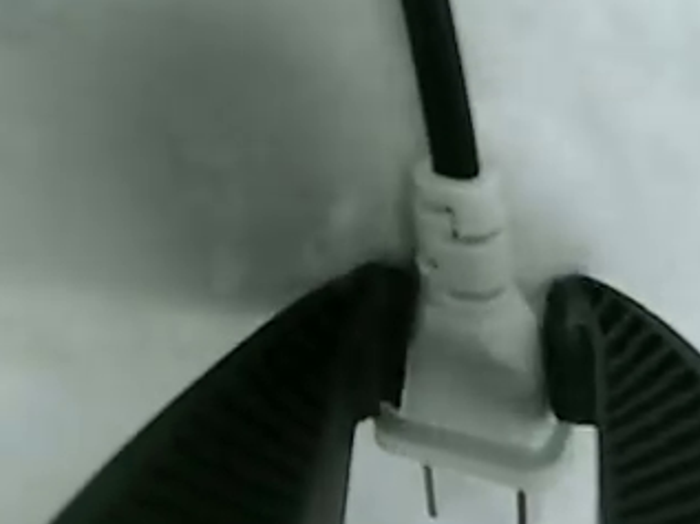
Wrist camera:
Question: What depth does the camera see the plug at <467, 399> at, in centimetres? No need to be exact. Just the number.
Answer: 12

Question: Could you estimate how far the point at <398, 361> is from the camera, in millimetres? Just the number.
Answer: 119

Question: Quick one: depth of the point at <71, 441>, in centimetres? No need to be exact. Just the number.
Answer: 14

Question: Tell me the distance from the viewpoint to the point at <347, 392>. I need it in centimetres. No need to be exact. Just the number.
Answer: 11

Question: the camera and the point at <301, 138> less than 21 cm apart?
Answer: yes

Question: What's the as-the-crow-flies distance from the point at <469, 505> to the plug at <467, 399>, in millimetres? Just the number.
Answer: 28

